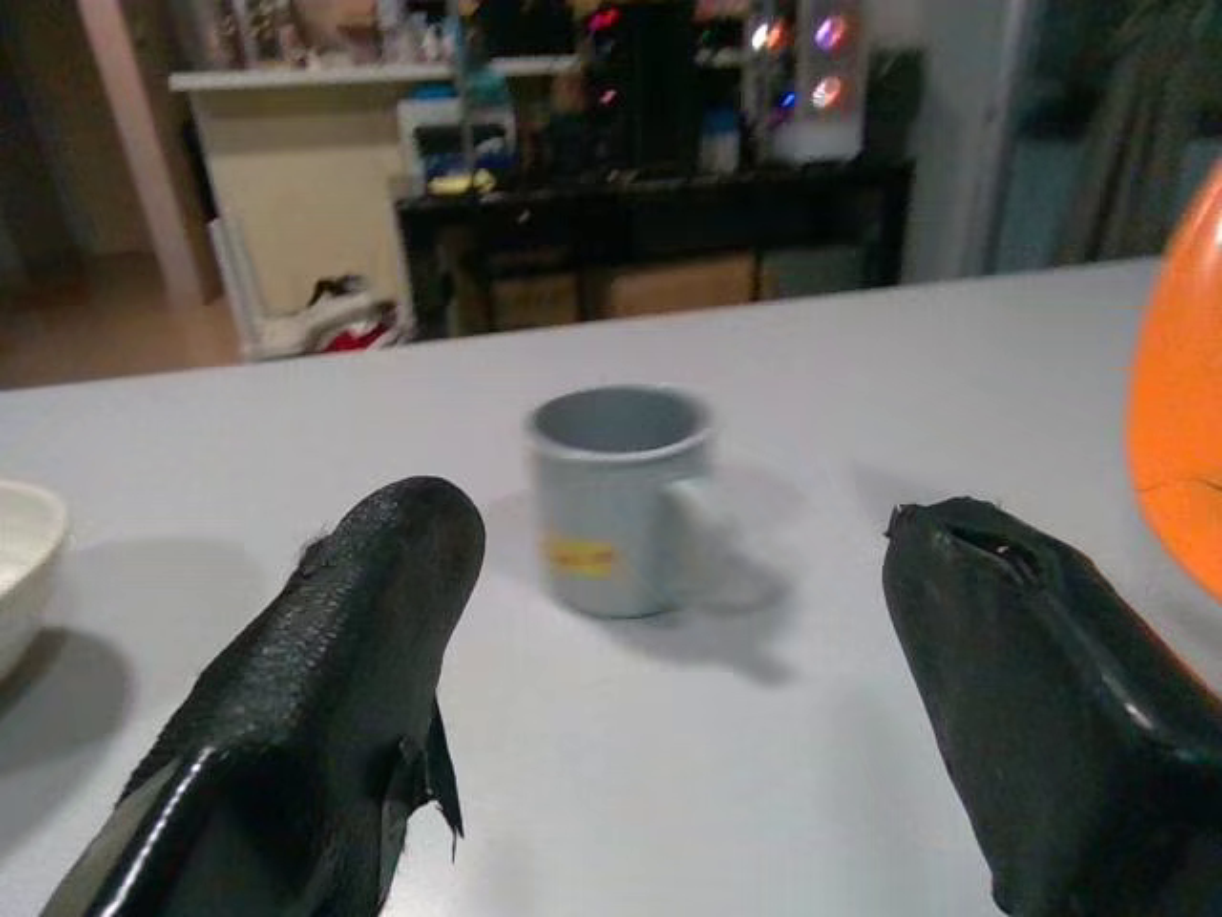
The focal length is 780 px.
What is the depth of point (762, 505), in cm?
41.7
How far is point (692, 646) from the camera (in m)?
0.316
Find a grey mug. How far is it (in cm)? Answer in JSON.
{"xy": [613, 501], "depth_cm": 31.1}
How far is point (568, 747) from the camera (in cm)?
27.0
